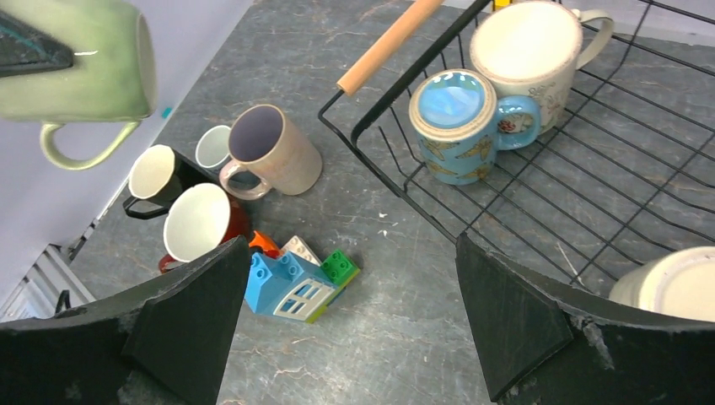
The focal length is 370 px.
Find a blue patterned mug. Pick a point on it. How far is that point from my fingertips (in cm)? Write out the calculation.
Where the fingertips would meet: at (351, 244), depth ~ 15.0 cm
Blue patterned mug: at (455, 126), depth ~ 34.1 cm
Forward = object depth - fingertip depth = 34.1 - 15.0 = 19.1 cm
Right of the fingertips ~ 9.5 cm
Down from the fingertips ~ -8.9 cm
Total distance = sqrt(forward**2 + right**2 + down**2) = sqrt(19.1**2 + 9.5**2 + (-8.9)**2) = 23.1 cm
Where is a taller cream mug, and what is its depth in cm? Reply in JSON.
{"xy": [527, 59], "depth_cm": 34.5}
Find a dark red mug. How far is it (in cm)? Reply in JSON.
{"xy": [202, 224], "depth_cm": 54.3}
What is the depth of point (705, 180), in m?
0.38
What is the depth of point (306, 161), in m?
0.50
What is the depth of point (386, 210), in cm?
49.0
